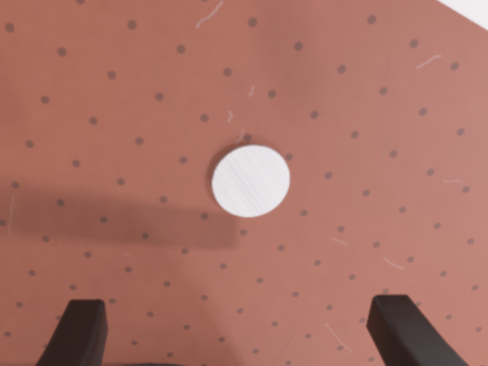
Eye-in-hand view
How far left or right should I steer the arm to line up with point <266, 126>? Tell me briefly.
Something like 1.0 cm right.
Which way is the coin from the fingertips, left or right, and how far? Tell me briefly.
Roughly 0.6 cm right for the coin.
gripper pushed 2 cm where it points... still short of the coin? Yes or no?
yes
I need to line up with point <113, 289>. How far sideways? Tell me briefly.
Roughly 3.9 cm left.
In the tool frame, what's the up-or-down component of the offset to the coin from the tool axis? Tell me briefly.
Looks like 2.5 cm up.
Please tell me how far I should go up or down in the gripper's own frame to center on point <266, 126>. Tell me briefly.
4.1 cm up relative to the gripper axis.
